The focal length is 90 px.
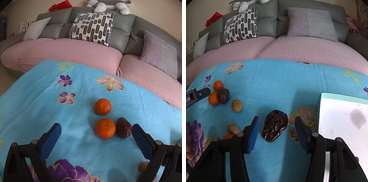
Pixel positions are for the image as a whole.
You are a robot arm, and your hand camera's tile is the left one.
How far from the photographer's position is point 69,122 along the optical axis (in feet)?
0.495

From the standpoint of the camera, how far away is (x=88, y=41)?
2.060 ft

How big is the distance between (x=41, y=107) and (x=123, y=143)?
0.597ft

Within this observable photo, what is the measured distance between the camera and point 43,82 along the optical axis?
0.211 metres

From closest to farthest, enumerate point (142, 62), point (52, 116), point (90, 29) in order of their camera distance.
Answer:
point (52, 116) < point (142, 62) < point (90, 29)

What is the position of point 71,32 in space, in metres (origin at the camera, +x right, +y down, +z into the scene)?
(-0.176, -0.521, 0.616)

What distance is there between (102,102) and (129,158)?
0.125 meters

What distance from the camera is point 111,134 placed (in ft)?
0.426

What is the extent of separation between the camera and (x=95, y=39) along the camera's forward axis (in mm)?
605

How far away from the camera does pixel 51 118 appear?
0.148 metres

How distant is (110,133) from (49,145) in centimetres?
9.9

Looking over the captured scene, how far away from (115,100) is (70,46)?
45.2 centimetres

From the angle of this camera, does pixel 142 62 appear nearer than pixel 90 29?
Yes

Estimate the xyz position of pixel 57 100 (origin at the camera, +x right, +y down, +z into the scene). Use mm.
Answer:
(-75, 20, 182)

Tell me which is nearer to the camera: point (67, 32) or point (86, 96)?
point (86, 96)

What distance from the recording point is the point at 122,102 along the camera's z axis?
20.6 centimetres

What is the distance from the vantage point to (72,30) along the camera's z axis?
0.609 meters
